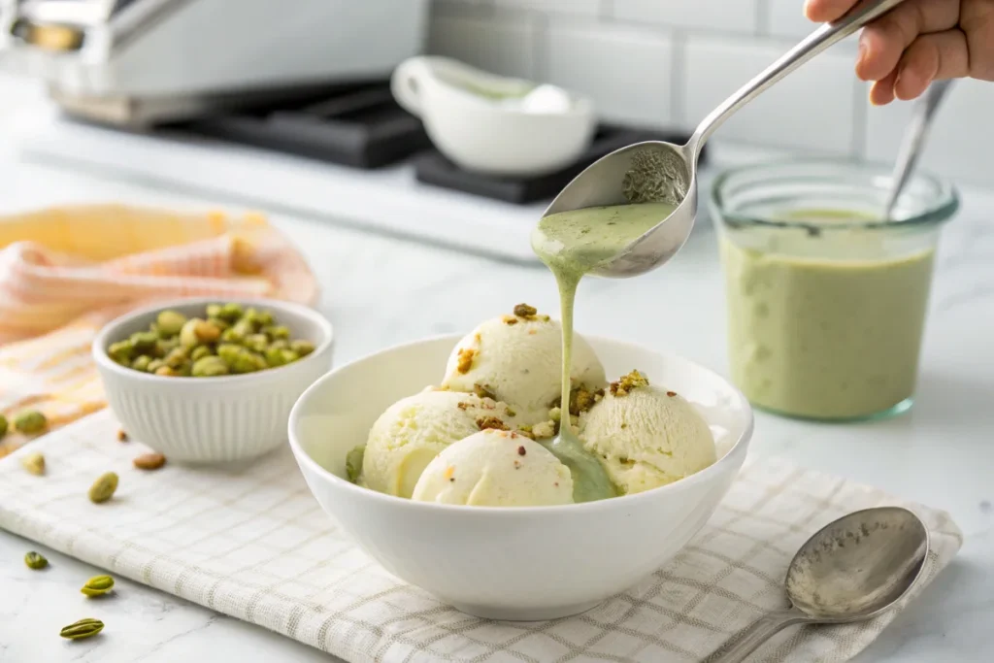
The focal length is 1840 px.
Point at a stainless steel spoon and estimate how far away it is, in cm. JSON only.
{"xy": [914, 141], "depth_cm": 73.6}
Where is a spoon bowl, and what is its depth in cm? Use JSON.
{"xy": [640, 185], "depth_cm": 64.3}
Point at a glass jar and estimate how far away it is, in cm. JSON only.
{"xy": [826, 284], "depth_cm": 69.8}
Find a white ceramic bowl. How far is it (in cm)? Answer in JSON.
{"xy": [525, 535], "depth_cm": 54.7}
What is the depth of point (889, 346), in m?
0.71
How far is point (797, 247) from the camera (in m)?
0.70
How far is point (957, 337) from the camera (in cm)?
80.1
